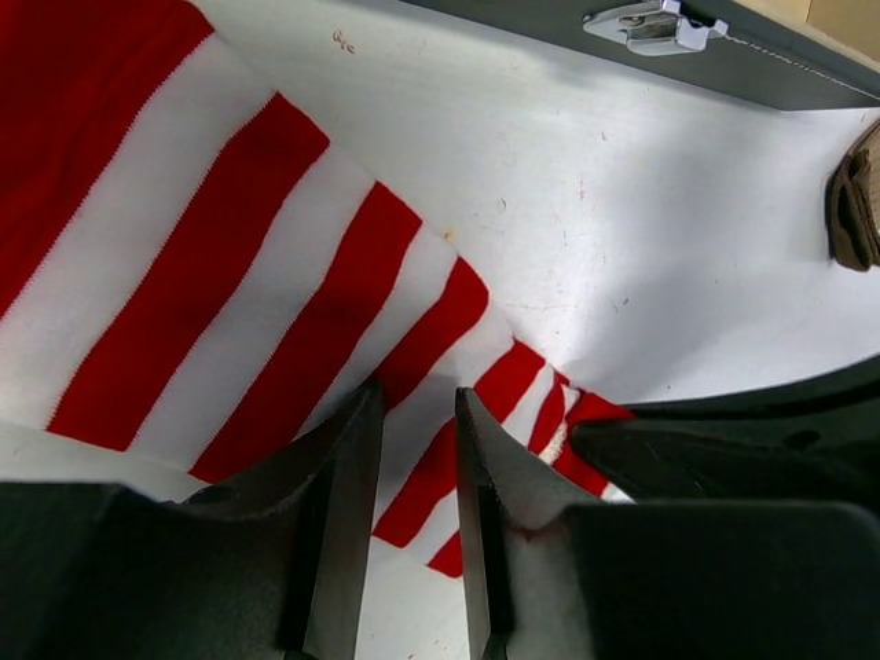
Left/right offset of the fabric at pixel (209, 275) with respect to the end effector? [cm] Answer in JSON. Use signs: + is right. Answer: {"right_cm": -4.1}
